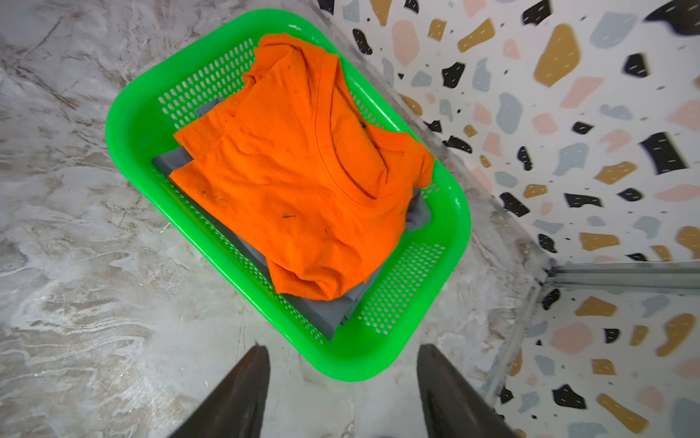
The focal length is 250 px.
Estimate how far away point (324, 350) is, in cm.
25.1
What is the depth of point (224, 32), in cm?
26.6
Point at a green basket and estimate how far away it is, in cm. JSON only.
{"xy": [154, 107], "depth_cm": 25.5}
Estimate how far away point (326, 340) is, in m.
0.266
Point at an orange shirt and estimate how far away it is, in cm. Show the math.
Pixel: (302, 177)
Edges: (231, 95), (387, 257)
Apparent span = sqrt((387 - 231)^2 + (257 - 95)^2) = 225 px
Real span: about 24.6 cm
Depth = focal length * real span / apparent span = 250 * 24.6 / 225 = 27.3 cm
